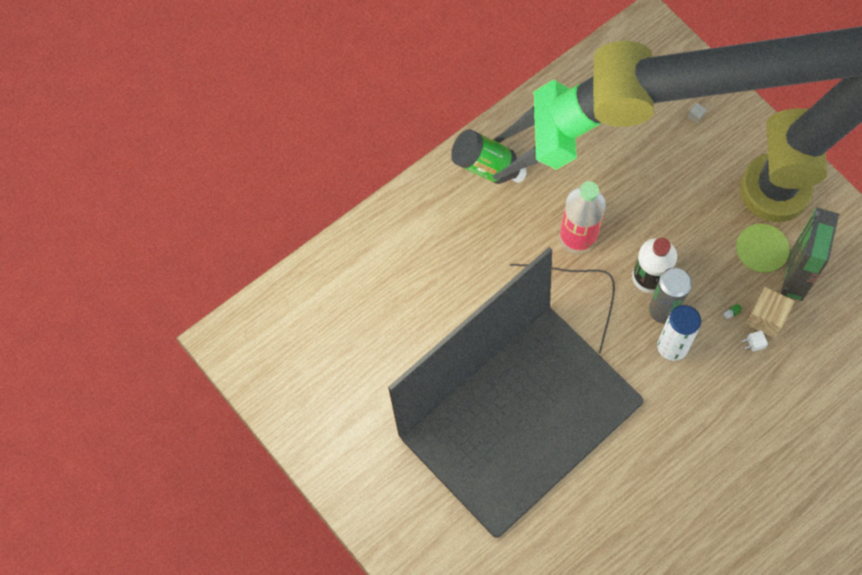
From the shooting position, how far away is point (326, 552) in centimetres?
330.2

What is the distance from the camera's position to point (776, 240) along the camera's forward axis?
260.5 centimetres

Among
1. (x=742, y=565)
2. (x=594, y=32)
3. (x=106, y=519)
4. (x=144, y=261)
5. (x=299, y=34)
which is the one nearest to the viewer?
(x=742, y=565)

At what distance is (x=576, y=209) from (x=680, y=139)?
0.33 m

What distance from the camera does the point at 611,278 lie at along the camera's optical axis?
8.449 ft

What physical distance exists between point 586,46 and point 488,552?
972 millimetres

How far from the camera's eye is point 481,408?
2.47 meters

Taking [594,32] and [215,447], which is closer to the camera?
[594,32]

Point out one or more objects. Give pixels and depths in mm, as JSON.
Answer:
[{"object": "block", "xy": [697, 112], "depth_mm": 2679}, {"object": "can", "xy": [679, 332], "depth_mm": 2402}]

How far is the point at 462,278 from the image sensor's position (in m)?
2.58

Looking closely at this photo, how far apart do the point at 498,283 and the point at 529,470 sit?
34.1 cm

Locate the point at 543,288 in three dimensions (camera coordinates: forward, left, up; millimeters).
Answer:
(2454, -187, -2)

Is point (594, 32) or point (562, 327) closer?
point (562, 327)

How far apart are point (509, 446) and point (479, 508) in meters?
0.12

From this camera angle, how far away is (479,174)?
255.2 cm

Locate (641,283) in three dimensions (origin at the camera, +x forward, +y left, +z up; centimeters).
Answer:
(254.8, -36.3, 0.7)

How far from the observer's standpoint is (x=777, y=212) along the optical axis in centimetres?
259.2

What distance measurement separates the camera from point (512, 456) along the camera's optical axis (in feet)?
8.02
